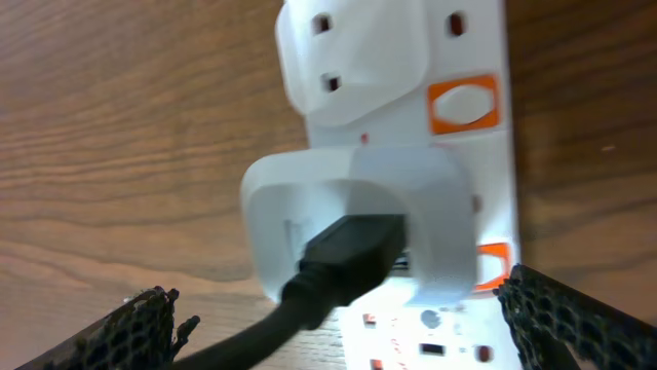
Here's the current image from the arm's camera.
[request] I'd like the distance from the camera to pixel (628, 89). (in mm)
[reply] 104 millimeters
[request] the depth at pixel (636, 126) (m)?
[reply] 0.106 meters
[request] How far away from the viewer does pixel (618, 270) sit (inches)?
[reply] 4.6 inches
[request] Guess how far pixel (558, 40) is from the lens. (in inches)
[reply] 4.2 inches
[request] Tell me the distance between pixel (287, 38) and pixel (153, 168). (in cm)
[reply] 12.1 centimeters
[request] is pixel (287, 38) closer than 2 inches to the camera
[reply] nope
